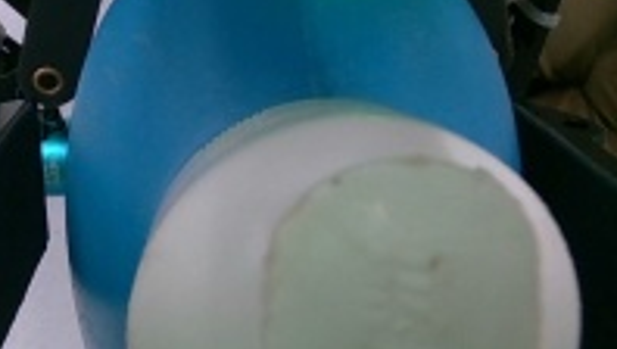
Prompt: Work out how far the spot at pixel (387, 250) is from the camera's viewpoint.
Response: About 58 mm.

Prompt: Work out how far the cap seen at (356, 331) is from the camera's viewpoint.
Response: About 59 mm.

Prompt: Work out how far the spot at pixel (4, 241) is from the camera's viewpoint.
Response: About 84 mm.

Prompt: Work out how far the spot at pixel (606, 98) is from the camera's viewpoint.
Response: About 447 mm.

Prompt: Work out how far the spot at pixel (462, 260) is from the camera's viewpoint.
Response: About 60 mm.

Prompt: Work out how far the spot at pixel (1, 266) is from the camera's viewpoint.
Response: About 83 mm.

